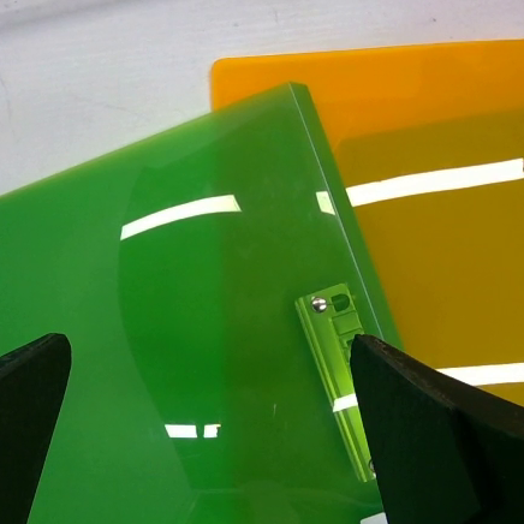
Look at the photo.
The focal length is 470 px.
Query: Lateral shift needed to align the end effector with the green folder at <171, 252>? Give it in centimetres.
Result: left: 2.3 centimetres
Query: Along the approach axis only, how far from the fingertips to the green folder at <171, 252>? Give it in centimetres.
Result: approx. 9.1 centimetres
